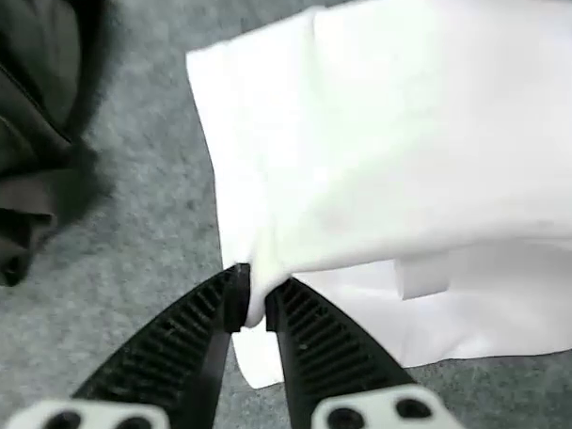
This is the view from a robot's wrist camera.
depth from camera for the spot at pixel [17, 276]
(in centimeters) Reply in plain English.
Roughly 20.0 centimetres from the viewpoint.

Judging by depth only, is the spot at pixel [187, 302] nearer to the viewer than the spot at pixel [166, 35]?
Yes

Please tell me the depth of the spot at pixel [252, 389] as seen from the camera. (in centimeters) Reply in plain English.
Looks like 19.1 centimetres.

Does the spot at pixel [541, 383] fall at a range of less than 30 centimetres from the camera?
Yes

